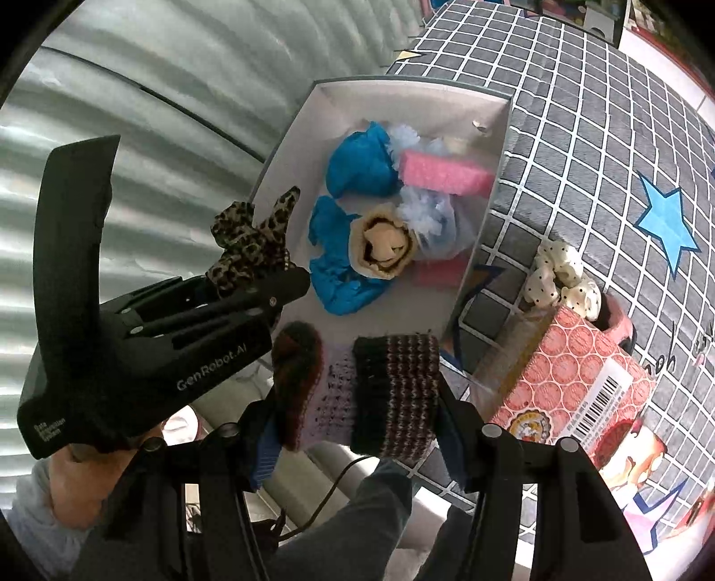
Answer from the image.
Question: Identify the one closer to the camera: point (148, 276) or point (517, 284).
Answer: Point (517, 284)

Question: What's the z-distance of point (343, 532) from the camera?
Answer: ~30 centimetres

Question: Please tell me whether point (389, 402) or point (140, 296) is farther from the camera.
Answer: Point (140, 296)

